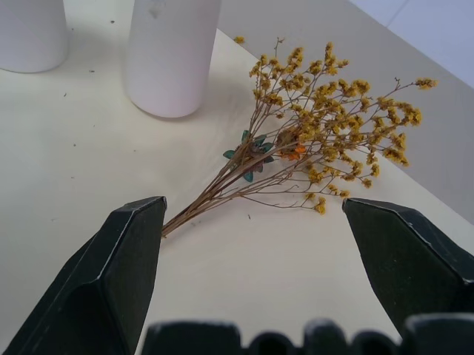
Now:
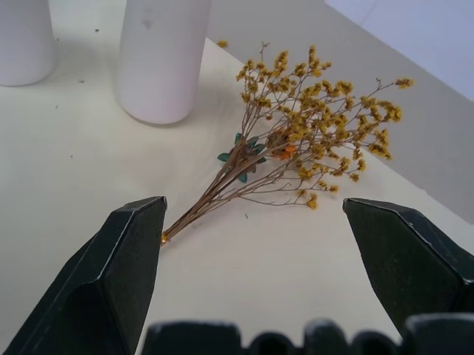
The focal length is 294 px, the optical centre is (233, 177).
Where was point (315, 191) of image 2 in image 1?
[324, 195]
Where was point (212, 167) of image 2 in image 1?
[217, 164]
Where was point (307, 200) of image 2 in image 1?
[315, 204]
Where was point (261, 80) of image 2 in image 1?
[274, 77]
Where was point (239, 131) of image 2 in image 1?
[247, 128]
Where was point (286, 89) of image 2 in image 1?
[299, 86]
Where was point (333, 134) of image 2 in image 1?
[347, 136]
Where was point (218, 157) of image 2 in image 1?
[224, 154]
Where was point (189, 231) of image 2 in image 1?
[188, 228]
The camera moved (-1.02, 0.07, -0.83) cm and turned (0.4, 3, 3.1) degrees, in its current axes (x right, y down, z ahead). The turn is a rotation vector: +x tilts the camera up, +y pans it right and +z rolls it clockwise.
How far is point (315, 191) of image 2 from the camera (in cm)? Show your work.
In image 1: (324, 195)
Lens distortion: small
Without the rotation = (324, 195) rotated by (-0.4, -3, -3.1) degrees = (308, 192)
Shift in x = 308 - 315 = -7 px, too small to triangulate
Depth by eye ≈ 33.8 cm
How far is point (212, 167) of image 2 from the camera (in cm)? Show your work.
In image 1: (217, 164)
Lens distortion: small
Without the rotation = (217, 164) rotated by (-0.4, -3, -3.1) degrees = (201, 167)
Shift in x = 201 - 212 = -11 px
Pixels from centre = 201 - 233 = -32 px
Depth = (focal length · move right - pixels from centre · move ahead) / shift = (294 · (-1.02) - (-32) · (-0.83)) / (-11) = (-299.88 - 26.56) / (-11) = -326.44 / (-11) = 29.7 cm
